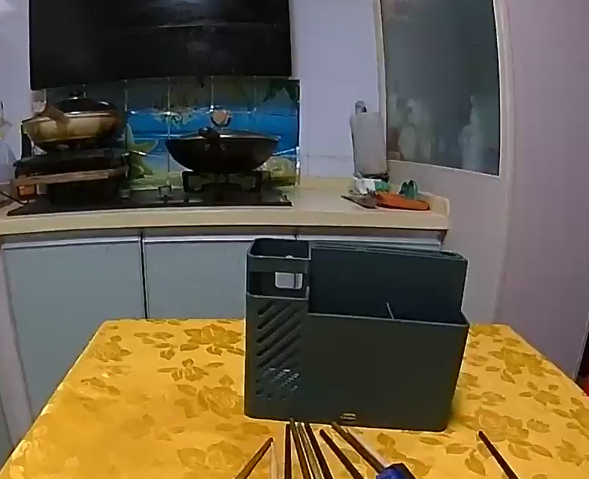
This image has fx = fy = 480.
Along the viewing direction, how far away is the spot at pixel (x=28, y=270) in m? 1.05 m
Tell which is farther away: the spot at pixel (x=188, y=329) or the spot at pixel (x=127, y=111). the spot at pixel (x=127, y=111)
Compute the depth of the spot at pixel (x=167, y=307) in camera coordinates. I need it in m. 1.12 m
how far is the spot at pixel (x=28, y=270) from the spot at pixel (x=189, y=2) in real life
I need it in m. 0.97 m
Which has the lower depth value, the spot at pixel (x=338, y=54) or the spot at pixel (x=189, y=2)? the spot at pixel (x=189, y=2)
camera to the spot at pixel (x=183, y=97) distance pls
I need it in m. 1.57 m
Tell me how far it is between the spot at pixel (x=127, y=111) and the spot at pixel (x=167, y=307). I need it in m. 0.79 m
